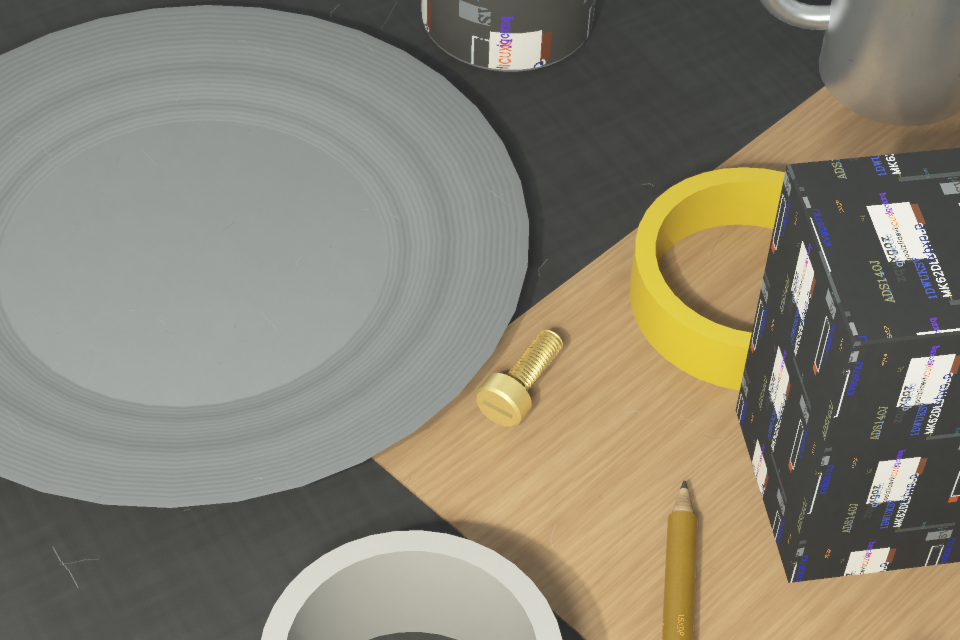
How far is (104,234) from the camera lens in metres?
0.736

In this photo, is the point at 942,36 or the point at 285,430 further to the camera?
the point at 942,36

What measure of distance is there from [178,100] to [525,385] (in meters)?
0.202

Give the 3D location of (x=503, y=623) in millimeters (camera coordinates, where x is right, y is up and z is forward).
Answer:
(7, -95, 605)

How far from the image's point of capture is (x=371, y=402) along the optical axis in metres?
0.676

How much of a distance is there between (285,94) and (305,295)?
10.5 centimetres

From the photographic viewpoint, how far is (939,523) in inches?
24.90

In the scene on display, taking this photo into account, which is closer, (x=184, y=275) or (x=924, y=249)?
(x=924, y=249)

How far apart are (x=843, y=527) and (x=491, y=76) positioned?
0.897 ft

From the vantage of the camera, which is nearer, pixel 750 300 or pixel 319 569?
pixel 319 569

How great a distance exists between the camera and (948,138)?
788 millimetres

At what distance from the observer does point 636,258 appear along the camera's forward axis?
2.324 ft

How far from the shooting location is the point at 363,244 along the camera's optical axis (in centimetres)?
73.7

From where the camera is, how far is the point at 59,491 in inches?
25.25

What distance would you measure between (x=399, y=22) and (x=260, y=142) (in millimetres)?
97

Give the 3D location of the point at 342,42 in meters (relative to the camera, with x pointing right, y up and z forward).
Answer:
(-0.057, 0.114, 0.791)

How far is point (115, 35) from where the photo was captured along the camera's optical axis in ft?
2.595
